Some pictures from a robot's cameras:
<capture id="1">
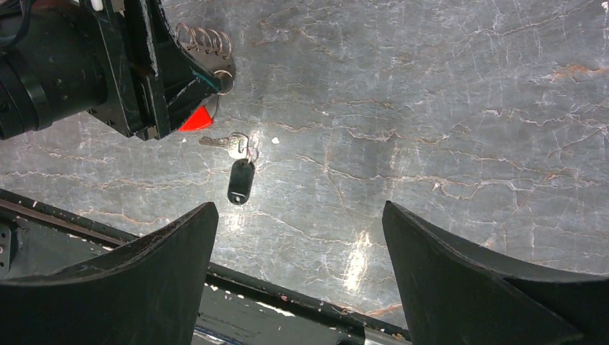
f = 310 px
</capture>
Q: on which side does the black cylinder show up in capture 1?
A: Left
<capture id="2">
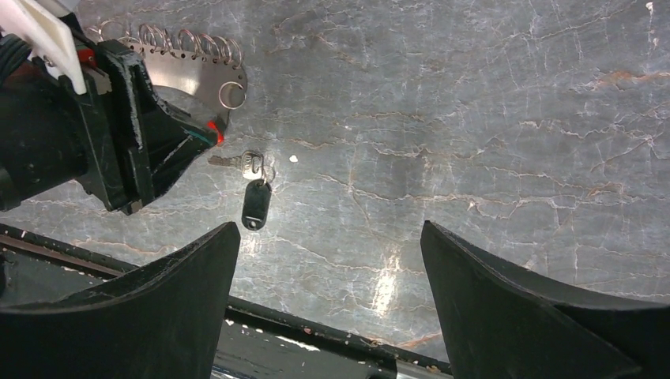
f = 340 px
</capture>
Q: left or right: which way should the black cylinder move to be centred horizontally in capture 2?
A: Right
